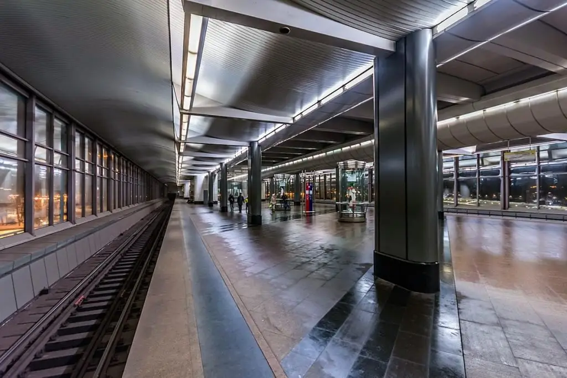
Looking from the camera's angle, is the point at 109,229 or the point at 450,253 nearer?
the point at 450,253

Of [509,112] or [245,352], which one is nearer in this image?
[245,352]

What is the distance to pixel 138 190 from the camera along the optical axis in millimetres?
25141

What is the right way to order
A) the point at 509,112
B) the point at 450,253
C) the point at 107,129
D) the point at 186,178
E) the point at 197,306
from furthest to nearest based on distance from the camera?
1. the point at 186,178
2. the point at 107,129
3. the point at 509,112
4. the point at 450,253
5. the point at 197,306

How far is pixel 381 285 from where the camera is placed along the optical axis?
4531 millimetres

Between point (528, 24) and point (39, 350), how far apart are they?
28.4 feet

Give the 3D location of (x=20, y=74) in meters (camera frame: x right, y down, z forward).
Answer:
(-4.99, -2.17, 5.19)

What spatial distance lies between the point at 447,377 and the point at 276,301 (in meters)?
2.21

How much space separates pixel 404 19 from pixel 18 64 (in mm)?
6325

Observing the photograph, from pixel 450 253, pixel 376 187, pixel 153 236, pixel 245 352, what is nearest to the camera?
pixel 245 352

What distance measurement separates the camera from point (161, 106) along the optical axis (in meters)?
7.57

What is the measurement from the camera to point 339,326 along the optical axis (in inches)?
123

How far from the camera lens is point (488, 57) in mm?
5906

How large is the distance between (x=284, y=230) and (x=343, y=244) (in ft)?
11.1

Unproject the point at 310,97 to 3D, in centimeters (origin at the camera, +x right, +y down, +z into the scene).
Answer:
(77, -255, 763)

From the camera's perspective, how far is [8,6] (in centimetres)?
302

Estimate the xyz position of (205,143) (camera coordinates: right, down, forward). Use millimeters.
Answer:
(-3732, -2165, 13102)

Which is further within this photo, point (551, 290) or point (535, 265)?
point (535, 265)

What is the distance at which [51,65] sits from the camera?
4.60 metres

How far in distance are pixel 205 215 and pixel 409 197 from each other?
57.4 feet

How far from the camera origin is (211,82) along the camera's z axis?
7.08m

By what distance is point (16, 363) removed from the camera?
116 inches

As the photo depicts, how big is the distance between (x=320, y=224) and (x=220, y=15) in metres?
10.8
